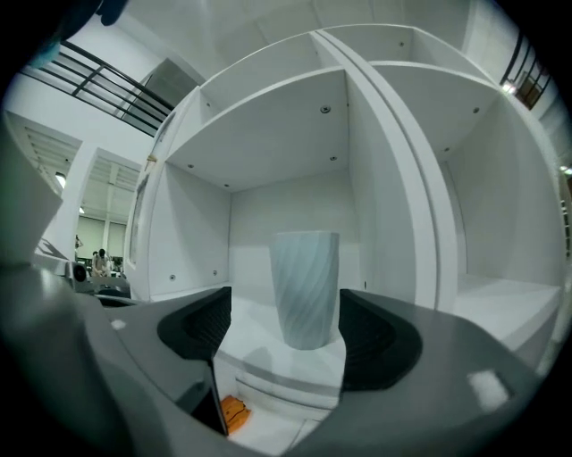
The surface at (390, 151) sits 7.4cm from the camera.
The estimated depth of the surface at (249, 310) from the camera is 21.3cm.
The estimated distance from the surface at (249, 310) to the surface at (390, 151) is 28.1cm.
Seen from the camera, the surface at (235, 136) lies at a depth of 20.3cm.
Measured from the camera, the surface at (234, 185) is 38.9cm away.
